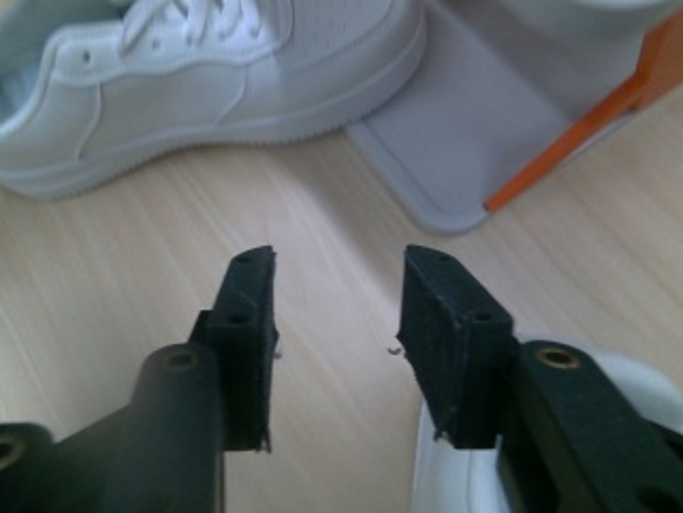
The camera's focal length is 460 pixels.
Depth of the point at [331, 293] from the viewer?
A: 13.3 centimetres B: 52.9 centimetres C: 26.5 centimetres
C: 26.5 centimetres
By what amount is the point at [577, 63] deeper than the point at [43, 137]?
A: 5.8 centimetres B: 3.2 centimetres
A: 5.8 centimetres
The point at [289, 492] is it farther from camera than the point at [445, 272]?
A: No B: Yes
B: Yes
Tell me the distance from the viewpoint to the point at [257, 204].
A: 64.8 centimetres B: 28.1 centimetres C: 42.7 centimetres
B: 28.1 centimetres
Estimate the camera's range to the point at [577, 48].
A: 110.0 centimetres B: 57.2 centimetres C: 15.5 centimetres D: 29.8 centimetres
D: 29.8 centimetres
